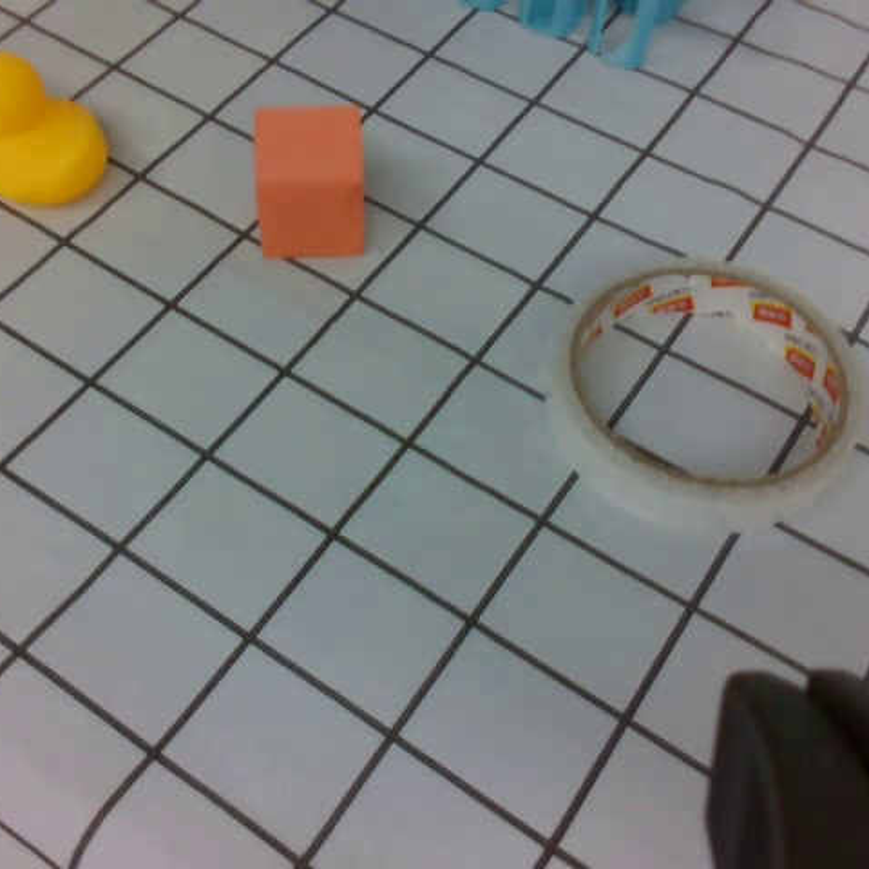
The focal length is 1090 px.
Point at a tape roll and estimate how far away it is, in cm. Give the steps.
Pixel: (679, 498)
Edge pixels: (556, 360), (856, 435)
Size in the image = sqrt((856 - 556)**2 + (435 - 360)**2) = 309 px
True size ~ 9.2 cm
Depth = focal length * true size / size in the image = 1090 * 9.2 / 309 = 32.5 cm
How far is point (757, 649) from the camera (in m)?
0.317
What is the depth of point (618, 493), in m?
0.337
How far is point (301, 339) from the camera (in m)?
0.374
